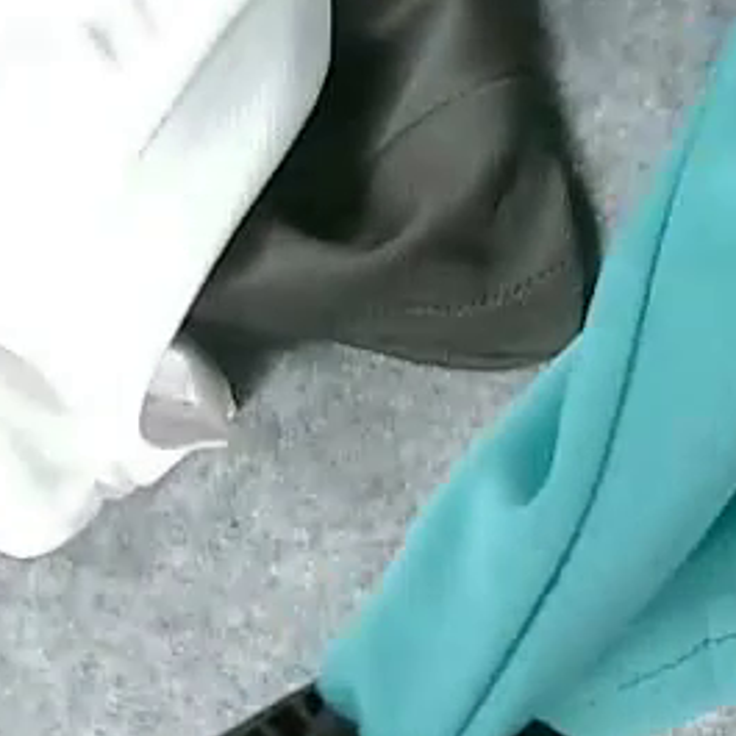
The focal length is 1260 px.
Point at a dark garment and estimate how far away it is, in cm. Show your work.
Pixel: (442, 209)
Opposite edges: (311, 115), (595, 220)
Size in the image = √((595 − 311)² + (220 − 115)²) = 303 px
Physical size ≈ 5.4 cm
Distance = focal length × physical size / size in the image = 1260 × 5.4 / 303 = 22.5 cm
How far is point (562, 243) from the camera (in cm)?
22.5
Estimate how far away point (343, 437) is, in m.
0.252
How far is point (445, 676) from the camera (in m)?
0.117
